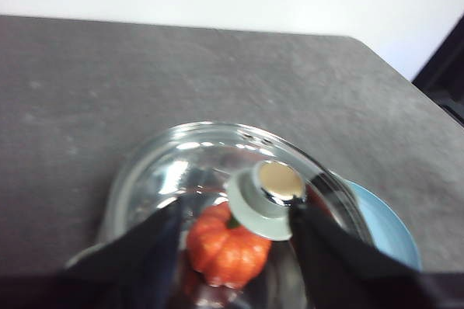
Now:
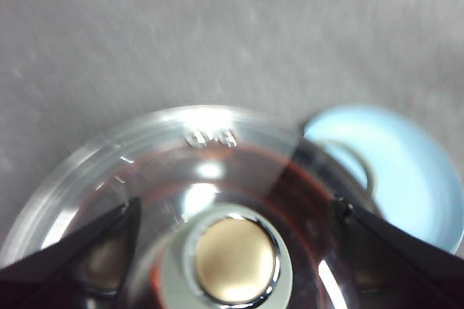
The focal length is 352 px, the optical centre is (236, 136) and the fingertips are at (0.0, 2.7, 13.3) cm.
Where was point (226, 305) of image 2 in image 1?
[273, 197]
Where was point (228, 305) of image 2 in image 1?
[274, 200]
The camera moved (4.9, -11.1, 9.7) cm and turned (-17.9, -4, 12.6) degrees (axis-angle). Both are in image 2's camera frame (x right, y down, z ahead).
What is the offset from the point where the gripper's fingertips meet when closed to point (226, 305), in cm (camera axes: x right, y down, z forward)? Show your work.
Same point in image 1: (273, 197)
Lens distortion: small
Corrected for the turn = (273, 197) rotated by (17.9, 4, -12.6) degrees = (298, 75)
Disparity in y = 75 - 305 = -230 px
Pixels from centre = 75 - 136 = -61 px
Depth = (focal length * move down - pixels from centre * move ahead) / disparity = (352 * (-11.1) - (-61) * 9.7) / (-230) = (-3907.2 - (-591.7)) / (-230) = -3315.5 / (-230) = 14.4 cm
Right of the camera = (x - centre x) * depth / focal length = (226 - 236) * 14.4 / 352 = -0.4 cm
Down from the camera = (y - centre y) * depth / focal length = (305 - 136) * 14.4 / 352 = 6.9 cm
Offset = (right, down, depth) - fingertips = (-0.4, 6.9, 14.4) - (0.0, 2.7, 13.3) = (-0.4, 4.2, 1.1) cm
Would the fingertips close on that exact spot? no
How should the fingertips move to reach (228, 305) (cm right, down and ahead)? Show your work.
Same point in image 1: (274, 200)
Lens distortion: small
Corrected for the turn = (274, 200) rotated by (17.9, 4, -12.6) degrees = (300, 77)
Disparity in y = 77 - 305 = -228 px
Pixels from centre = 77 - 136 = -59 px
Depth = (focal length * move down - pixels from centre * move ahead) / disparity = (352 * (-11.1) - (-59) * 9.7) / (-228) = (-3907.2 - (-572.3)) / (-228) = -3334.9 / (-228) = 14.6 cm
Right of the camera = (x - centre x) * depth / focal length = (228 - 236) * 14.6 / 352 = -0.3 cm
Down from the camera = (y - centre y) * depth / focal length = (305 - 136) * 14.6 / 352 = 7.0 cm
Offset = (right, down, depth) - fingertips = (-0.3, 7.0, 14.6) - (0.0, 2.7, 13.3) = (-0.3, 4.3, 1.3) cm
Would the fingertips close on that exact spot? no
